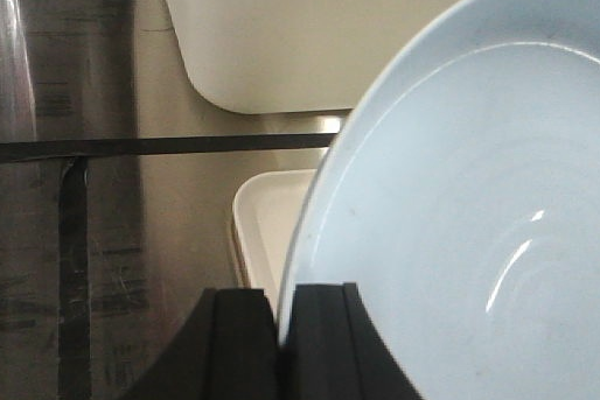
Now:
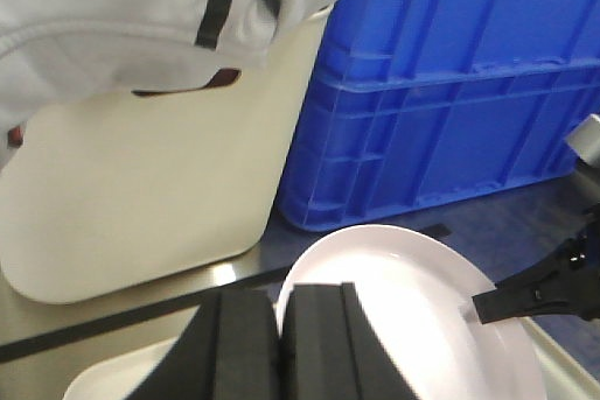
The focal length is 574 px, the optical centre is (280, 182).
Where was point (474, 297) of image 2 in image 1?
out of view
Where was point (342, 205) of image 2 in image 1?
hidden
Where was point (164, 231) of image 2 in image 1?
[351, 58]
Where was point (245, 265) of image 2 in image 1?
hidden
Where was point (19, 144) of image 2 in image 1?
out of view
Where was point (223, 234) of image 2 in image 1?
hidden
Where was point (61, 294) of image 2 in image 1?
[239, 101]
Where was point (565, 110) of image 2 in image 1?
out of view
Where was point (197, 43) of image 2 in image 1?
out of view
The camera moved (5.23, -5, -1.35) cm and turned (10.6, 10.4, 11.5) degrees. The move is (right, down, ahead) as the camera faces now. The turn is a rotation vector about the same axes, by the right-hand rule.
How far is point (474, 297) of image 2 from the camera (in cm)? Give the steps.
Same point in image 1: out of view, so can't triangulate
Depth ≈ 40.5 cm
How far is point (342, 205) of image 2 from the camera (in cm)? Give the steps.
Same point in image 1: hidden, so can't triangulate
Depth ≈ 55.8 cm
